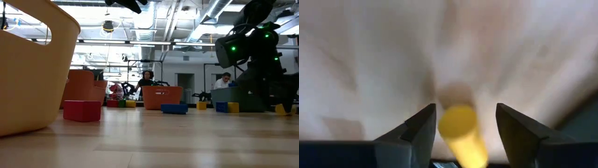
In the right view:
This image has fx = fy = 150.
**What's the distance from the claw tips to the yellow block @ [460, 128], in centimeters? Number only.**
1.3

